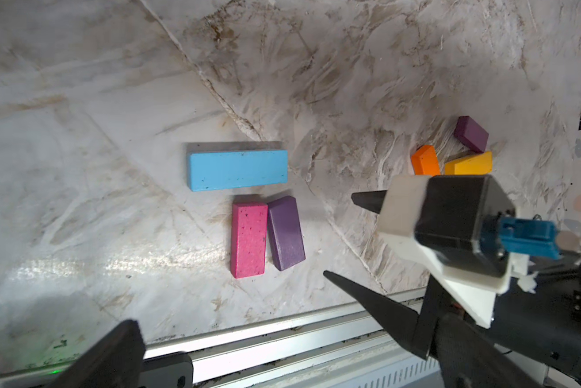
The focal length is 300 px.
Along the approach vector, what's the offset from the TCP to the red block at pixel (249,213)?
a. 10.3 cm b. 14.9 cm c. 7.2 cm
b. 14.9 cm
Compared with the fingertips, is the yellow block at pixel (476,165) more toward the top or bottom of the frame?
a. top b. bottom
a. top
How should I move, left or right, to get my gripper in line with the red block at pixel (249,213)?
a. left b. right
a. left
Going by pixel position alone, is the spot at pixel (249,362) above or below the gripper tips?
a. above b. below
b. below
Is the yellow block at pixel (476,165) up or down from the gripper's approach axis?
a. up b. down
b. down
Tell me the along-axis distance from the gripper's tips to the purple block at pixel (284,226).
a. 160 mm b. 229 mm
a. 160 mm
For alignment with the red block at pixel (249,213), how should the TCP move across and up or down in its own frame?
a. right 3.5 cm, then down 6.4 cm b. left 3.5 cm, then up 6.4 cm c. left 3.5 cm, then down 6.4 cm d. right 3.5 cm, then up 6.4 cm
c. left 3.5 cm, then down 6.4 cm
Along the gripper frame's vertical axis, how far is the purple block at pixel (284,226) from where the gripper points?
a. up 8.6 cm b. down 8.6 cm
b. down 8.6 cm
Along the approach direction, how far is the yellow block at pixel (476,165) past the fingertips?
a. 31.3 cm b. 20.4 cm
a. 31.3 cm
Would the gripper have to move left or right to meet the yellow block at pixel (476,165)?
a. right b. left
a. right
